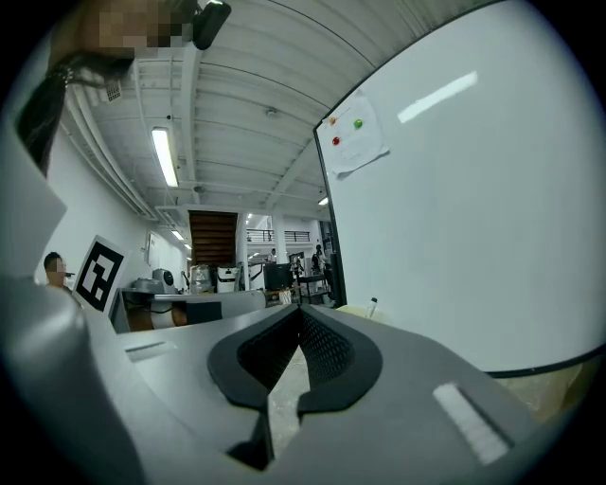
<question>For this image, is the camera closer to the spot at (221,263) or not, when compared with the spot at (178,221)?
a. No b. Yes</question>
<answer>a.</answer>
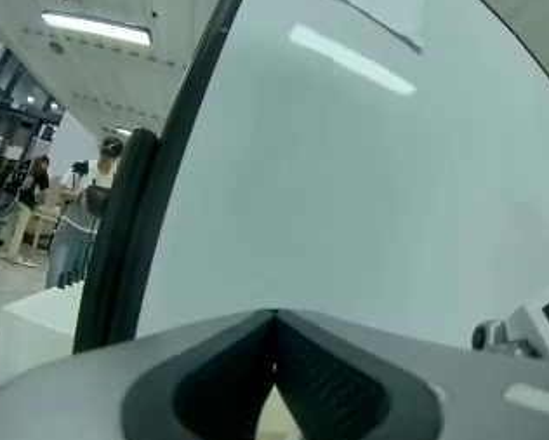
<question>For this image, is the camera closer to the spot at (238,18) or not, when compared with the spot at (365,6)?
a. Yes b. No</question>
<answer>a.</answer>
